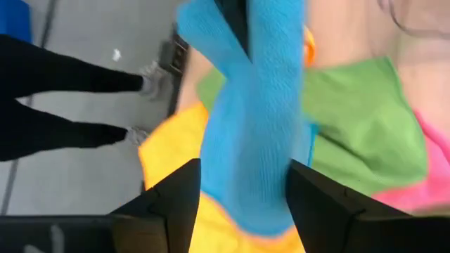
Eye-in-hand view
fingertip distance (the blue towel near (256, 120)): 2.4cm
